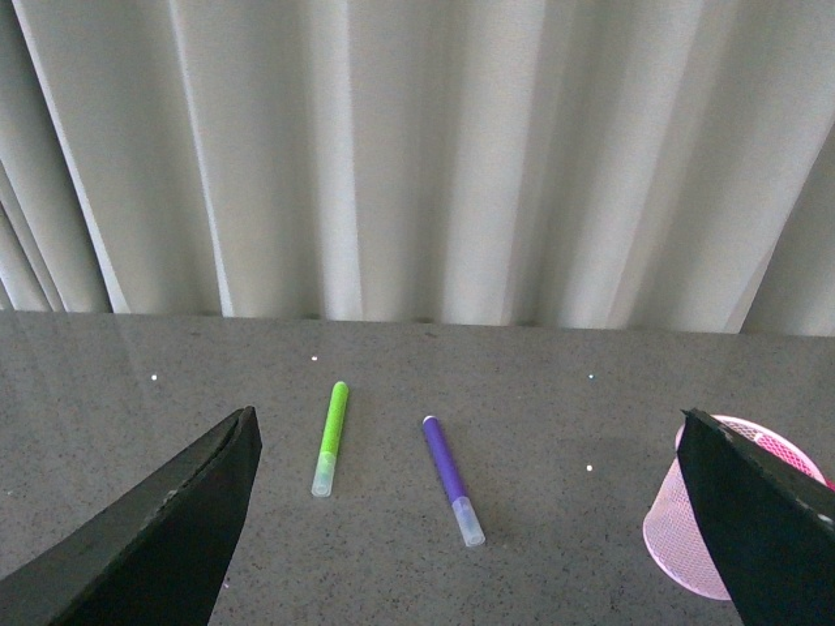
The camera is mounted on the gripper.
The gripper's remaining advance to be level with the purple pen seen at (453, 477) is 23.3 cm.
